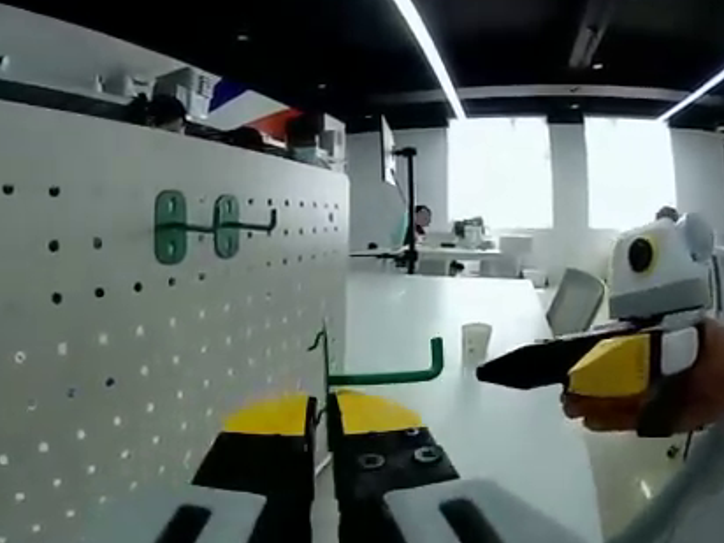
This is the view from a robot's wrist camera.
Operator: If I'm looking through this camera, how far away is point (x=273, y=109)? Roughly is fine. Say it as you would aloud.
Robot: one hundred seventy-three inches
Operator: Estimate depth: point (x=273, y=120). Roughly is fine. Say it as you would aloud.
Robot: one hundred seventy-two inches
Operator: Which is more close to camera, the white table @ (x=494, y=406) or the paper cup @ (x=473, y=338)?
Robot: the white table
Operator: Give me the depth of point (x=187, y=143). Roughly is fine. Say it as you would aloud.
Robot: eight inches
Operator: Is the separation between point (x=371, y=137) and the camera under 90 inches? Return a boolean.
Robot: false
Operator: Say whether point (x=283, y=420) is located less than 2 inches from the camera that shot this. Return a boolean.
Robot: false
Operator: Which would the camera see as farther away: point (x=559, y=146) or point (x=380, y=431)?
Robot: point (x=559, y=146)
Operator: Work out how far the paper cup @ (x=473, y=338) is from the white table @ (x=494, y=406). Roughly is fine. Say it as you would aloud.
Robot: eight inches
